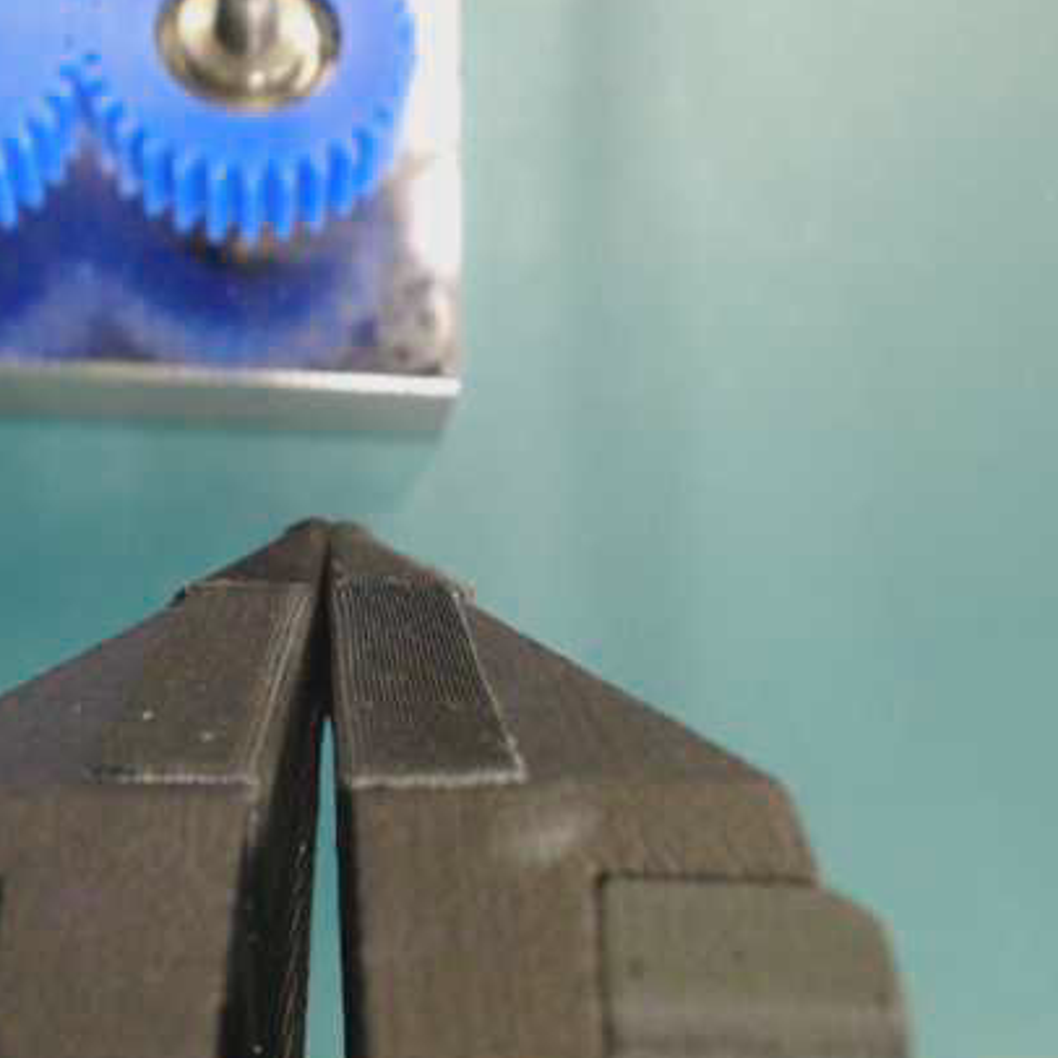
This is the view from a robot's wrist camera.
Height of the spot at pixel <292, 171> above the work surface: 5.9 cm
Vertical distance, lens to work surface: 30.2 cm
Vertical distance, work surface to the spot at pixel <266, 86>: 6.0 cm
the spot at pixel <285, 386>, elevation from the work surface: 1.8 cm
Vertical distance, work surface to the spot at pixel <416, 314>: 2.0 cm
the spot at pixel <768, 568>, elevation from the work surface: 0.0 cm
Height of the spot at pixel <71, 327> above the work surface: 2.0 cm
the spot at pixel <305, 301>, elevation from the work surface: 2.0 cm
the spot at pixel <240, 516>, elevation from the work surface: 0.0 cm
